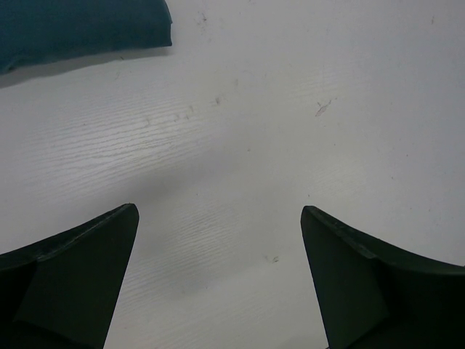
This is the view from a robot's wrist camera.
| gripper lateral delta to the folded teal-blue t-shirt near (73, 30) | Left by 119 millimeters. |
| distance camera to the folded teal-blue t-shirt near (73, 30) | 222 millimeters. |
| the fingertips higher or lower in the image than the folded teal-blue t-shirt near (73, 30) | Lower. |
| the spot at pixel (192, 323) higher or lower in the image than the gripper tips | Lower. |
